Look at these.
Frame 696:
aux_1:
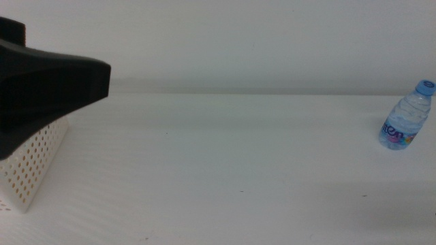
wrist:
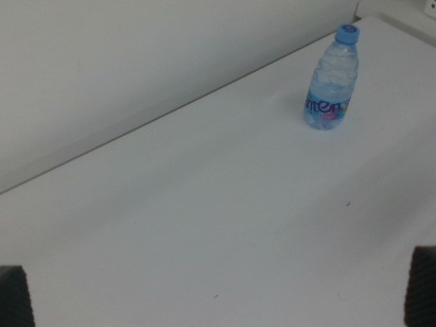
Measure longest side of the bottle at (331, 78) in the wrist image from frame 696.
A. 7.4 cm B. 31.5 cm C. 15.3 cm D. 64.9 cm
C
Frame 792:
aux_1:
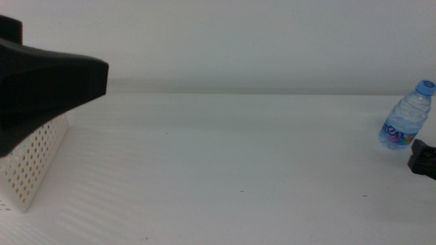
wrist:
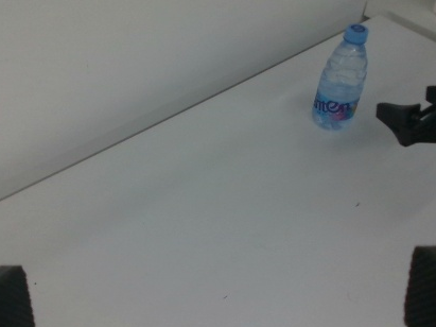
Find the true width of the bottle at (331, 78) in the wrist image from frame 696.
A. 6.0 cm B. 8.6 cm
A
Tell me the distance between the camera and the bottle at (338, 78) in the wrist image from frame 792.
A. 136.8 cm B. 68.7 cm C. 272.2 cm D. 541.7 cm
B
